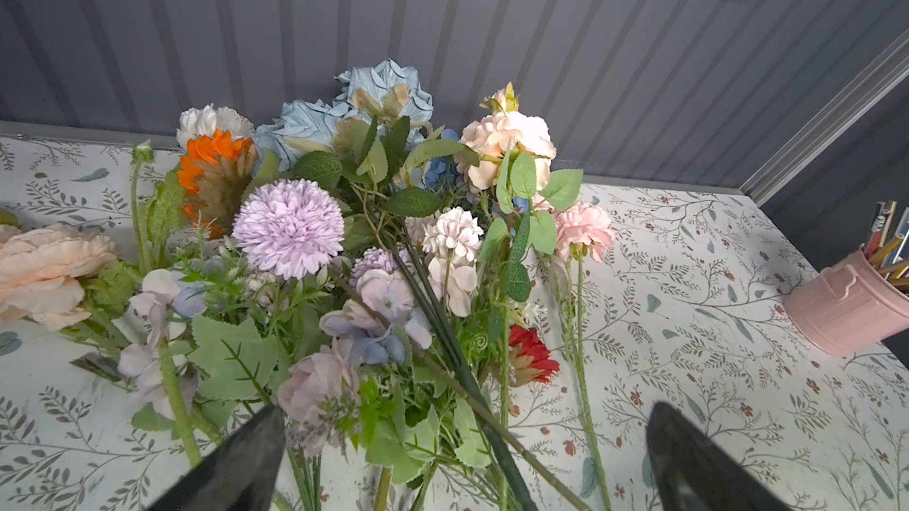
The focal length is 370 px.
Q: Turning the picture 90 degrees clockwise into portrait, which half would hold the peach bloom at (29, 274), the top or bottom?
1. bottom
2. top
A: 2.
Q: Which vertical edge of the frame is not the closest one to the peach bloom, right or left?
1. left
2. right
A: 2.
